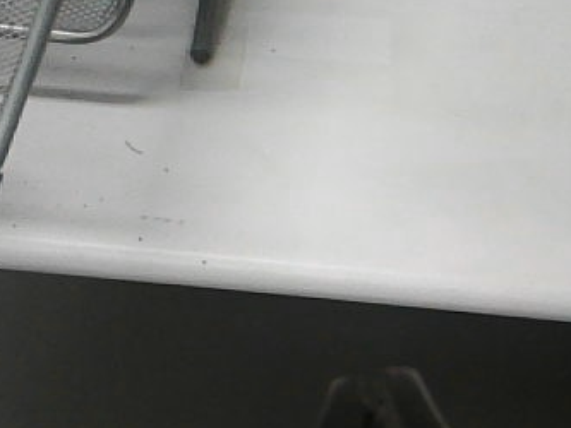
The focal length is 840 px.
Between pixel <540, 208> and pixel <318, 5>, the more distant from the lens is pixel <318, 5>.
From the lens, pixel <132, 132> is about 41.5 cm away.
The camera is separated from pixel <263, 218> by 38.9 cm.
The estimated depth of pixel <467, 0> from the camera is 44.0 cm.
A string stretched from pixel <132, 132> to pixel <467, 0> would measure 18.6 cm.
The real-world distance between pixel <318, 5> and pixel <518, 65> is approximately 10.9 cm.
